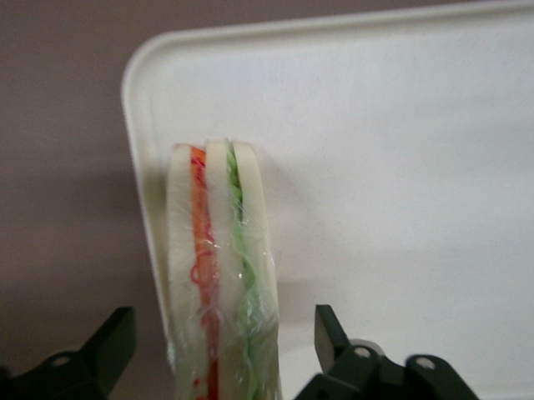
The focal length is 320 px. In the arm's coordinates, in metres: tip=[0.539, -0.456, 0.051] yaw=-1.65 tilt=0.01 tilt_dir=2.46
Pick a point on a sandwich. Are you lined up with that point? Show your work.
Sandwich: pixel (219, 275)
Going straight down, the gripper lands at: (245, 307)
Offset right in the image ≈ -0.010 m
Offset up in the image ≈ 0.025 m
Image right, in the arm's axes = (cos(yaw), sin(yaw)) = (cos(-1.65), sin(-1.65)) = (-0.079, -0.997)
Image up, in the arm's axes = (-sin(yaw), cos(yaw)) = (0.997, -0.079)
Move = offset right × image right + offset up × image up = -0.010 × (-0.079, -0.997) + 0.025 × (0.997, -0.079) = (0.026, 0.008) m
Goal = tip + move = (0.539, -0.456) + (0.026, 0.008) = (0.565, -0.448) m
Length of the move = √(0.026² + 0.008²) = 0.027 m
Lined up (within 0.02 m)? 0.027 ≥ 0.02, so no
